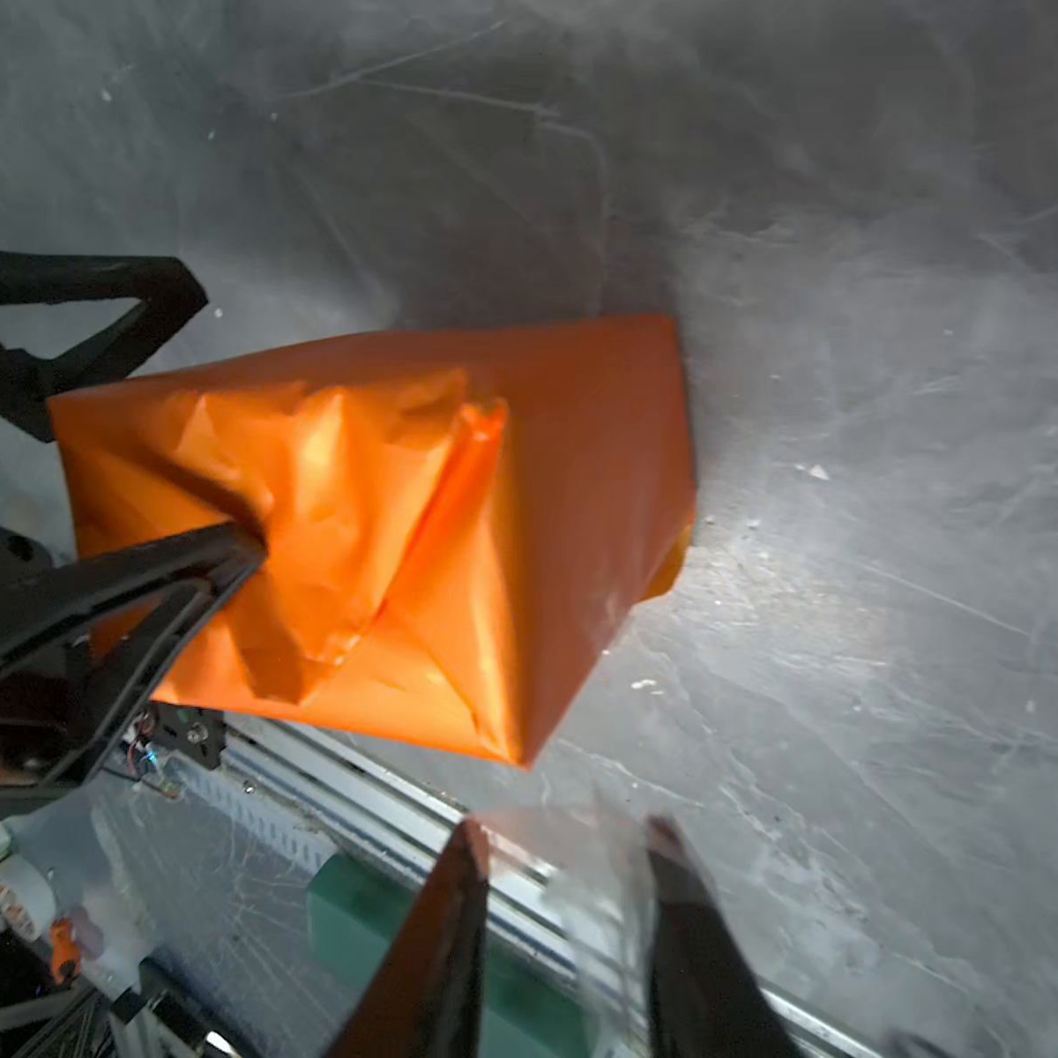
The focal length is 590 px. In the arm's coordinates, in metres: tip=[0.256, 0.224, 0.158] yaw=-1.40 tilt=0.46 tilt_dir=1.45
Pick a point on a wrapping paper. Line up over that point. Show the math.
Wrapping paper: at (457, 475)
Going straight down, the gripper lands at: (720, 536)
Gap right in the picture ~ -0.025 m
Gap up in the picture ~ 0.051 m
Picture right, in the arm's axes = (cos(yaw), sin(yaw)) = (cos(-1.40), sin(-1.40)) = (0.170, -0.985)
Picture up, in the arm's axes = (-sin(yaw), cos(yaw)) = (0.985, 0.170)
Move = gap right * picture right + gap up * picture up = -0.025 * (0.170, -0.985) + 0.051 * (0.985, 0.170) = (0.046, 0.033) m
New position = tip + move = (0.256, 0.224) + (0.046, 0.033) = (0.302, 0.257) m
Length of the move = sqrt(0.046**2 + 0.033**2) = 0.057 m
Lined up before moving (within 0.02 m)? 0.057 >= 0.02, so no
